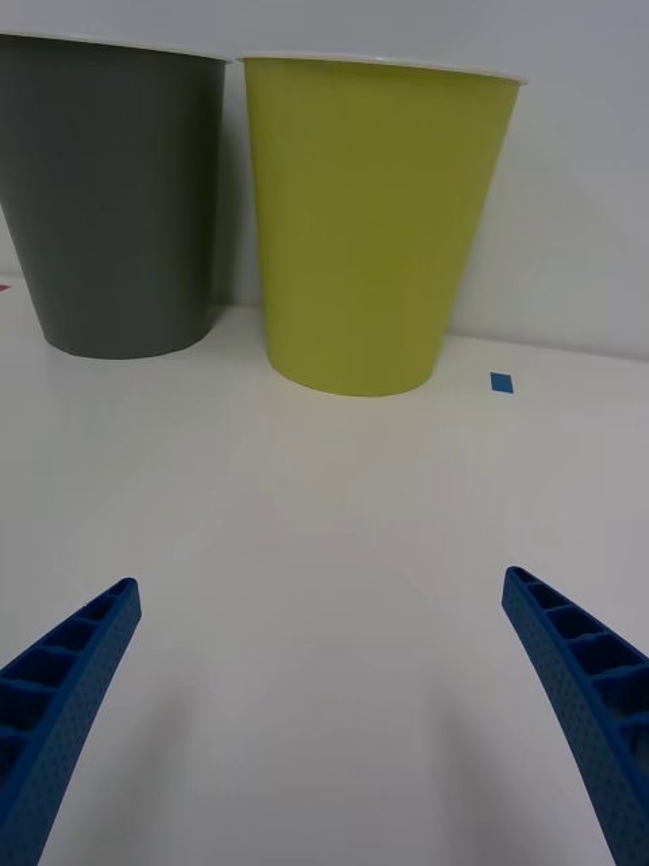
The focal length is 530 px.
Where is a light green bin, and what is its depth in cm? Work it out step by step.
Pixel: (367, 223)
Opposite edges: (358, 396), (382, 64)
Apparent span = sqrt((382 - 358)**2 + (396 - 64)**2) = 333 px
True span ~ 22.7 cm
Distance from the camera = focal length * true span / apparent span = 530 * 22.7 / 333 = 36.1 cm
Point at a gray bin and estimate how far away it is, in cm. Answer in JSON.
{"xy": [114, 204], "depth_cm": 38.9}
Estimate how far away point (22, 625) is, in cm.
23.6
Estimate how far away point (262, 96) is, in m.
0.344
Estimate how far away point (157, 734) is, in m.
0.201
